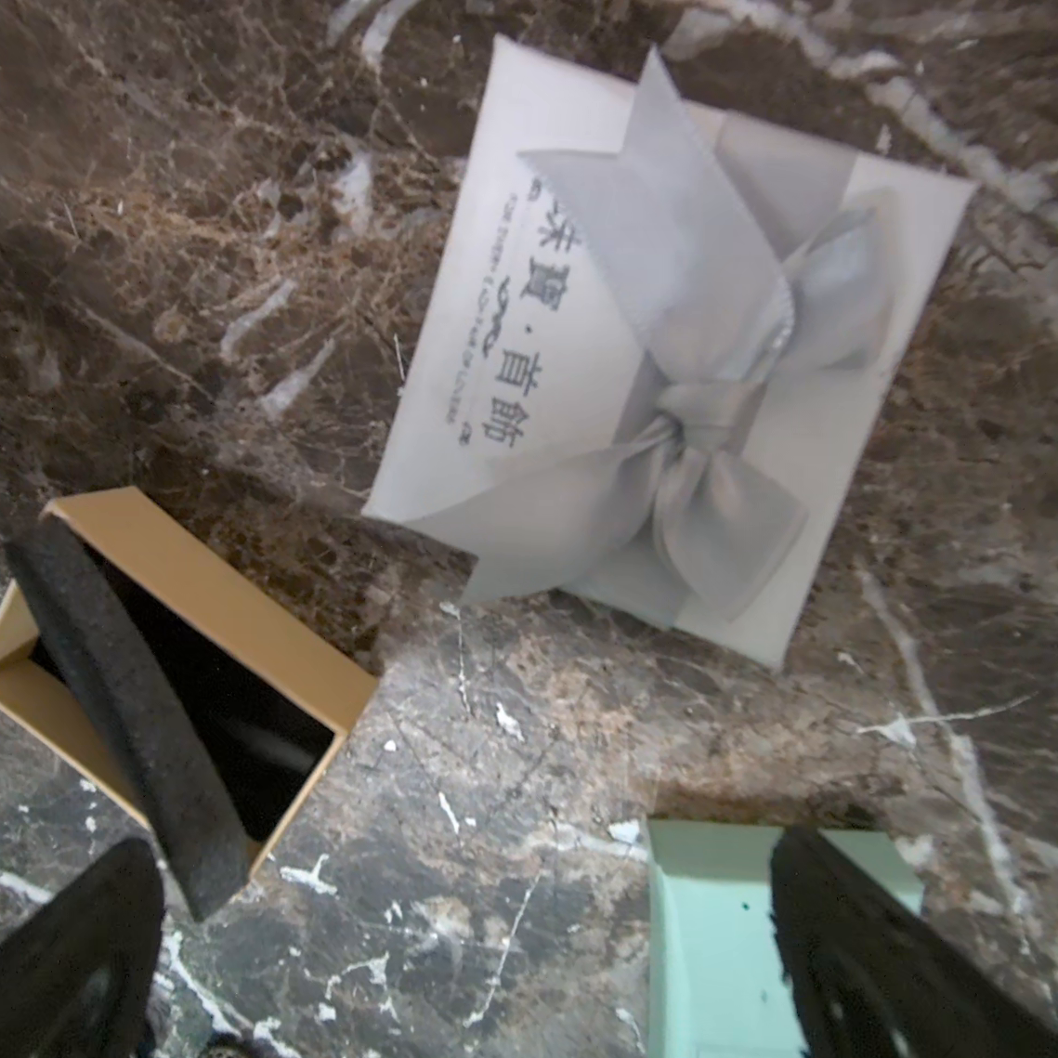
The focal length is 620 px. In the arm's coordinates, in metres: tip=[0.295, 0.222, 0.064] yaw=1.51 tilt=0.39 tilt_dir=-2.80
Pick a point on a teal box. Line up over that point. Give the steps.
Teal box: at (722, 999)
Going straight down, the gripper lands at: (502, 714)
Error right in the image ≈ 0.048 m
Error up in the image ≈ -0.048 m
Image right, in the arm's axes = (cos(yaw), sin(yaw)) = (cos(1.51), sin(1.51)) = (0.061, 0.998)
Image up, in the arm's axes = (-sin(yaw), cos(yaw)) = (-0.998, 0.061)
Move = error right · image right + error up · image up = 0.048 · (0.061, 0.998) + (-0.048) · (-0.998, 0.061) = (0.051, 0.045) m
Goal = tip + move = (0.295, 0.222) + (0.051, 0.045) = (0.346, 0.267) m
Length of the move = √(0.051² + 0.045²) = 0.068 m
Lined up already (within 0.02 m)? 0.068 ≥ 0.02, so no
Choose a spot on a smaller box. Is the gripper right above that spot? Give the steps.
Smaller box: at (270, 690)
Going straight down, the gripper lands at: (502, 714)
Error right in the image ≈ -0.048 m
Error up in the image ≈ 0.010 m
Image right, in the arm's axes = (cos(yaw), sin(yaw)) = (cos(1.51), sin(1.51)) = (0.061, 0.998)
Image up, in the arm's axes = (-sin(yaw), cos(yaw)) = (-0.998, 0.061)
Move = error right · image right + error up · image up = -0.048 · (0.061, 0.998) + 0.010 · (-0.998, 0.061) = (-0.013, -0.047) m
Goal = tip + move = (0.295, 0.222) + (-0.013, -0.047) = (0.282, 0.175) m
Length of the move = √((-0.013)² + (-0.047)²) = 0.049 m
Lined up (within 0.02 m)? 0.049 ≥ 0.02, so no
